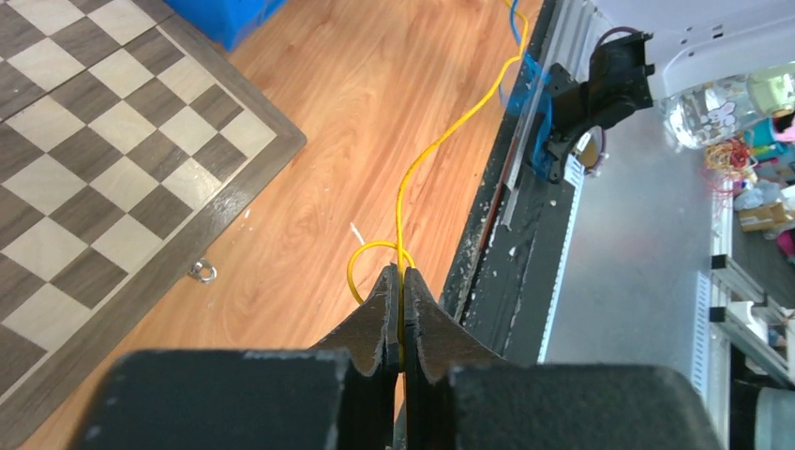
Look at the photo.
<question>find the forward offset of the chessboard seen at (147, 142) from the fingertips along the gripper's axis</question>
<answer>155 mm forward.</answer>
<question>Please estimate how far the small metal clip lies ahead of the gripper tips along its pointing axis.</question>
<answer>Still 98 mm.</answer>
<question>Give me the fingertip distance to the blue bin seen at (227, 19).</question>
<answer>The blue bin seen at (227, 19) is 279 mm away.</answer>
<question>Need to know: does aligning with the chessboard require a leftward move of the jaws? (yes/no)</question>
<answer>yes</answer>
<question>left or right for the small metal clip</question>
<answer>I'd say left.</answer>
